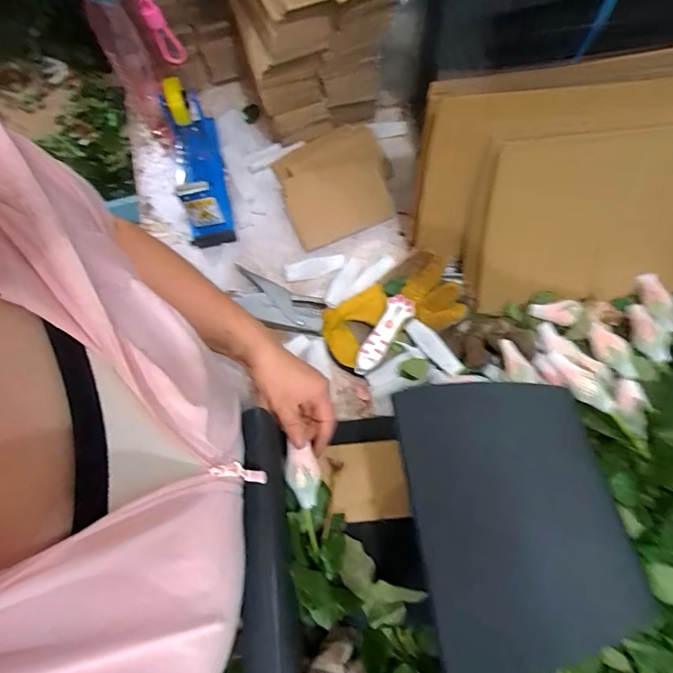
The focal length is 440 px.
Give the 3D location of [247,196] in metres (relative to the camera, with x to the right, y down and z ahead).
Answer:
(-0.132, -0.207, 0.657)

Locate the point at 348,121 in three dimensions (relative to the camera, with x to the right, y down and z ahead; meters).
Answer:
(0.018, -0.336, 0.692)

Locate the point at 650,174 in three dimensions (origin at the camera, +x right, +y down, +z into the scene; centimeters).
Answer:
(38.8, -20.0, 54.7)

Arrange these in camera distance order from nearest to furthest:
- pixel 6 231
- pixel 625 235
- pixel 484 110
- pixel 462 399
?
pixel 6 231, pixel 462 399, pixel 484 110, pixel 625 235

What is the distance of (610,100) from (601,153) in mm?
56

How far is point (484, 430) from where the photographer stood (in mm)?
376

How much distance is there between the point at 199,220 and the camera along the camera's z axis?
0.600 meters

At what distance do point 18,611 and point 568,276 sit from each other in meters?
0.641

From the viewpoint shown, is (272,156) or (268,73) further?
(272,156)

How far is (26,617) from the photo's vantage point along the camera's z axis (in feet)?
0.617

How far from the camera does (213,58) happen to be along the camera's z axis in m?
0.687

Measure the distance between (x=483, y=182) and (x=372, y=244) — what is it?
175 millimetres

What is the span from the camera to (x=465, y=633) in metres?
0.320

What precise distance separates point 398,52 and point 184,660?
0.742m

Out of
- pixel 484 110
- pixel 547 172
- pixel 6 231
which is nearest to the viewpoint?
pixel 6 231

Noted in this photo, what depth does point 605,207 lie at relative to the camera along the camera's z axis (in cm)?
55.8

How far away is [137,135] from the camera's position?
710 millimetres

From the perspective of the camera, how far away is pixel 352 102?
65.5 cm

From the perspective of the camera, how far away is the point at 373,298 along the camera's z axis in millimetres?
597

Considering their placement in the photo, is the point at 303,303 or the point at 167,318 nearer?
the point at 167,318

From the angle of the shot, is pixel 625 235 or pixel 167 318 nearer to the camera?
pixel 167 318

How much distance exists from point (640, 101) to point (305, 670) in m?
0.675

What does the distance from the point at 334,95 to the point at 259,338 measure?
39.3cm
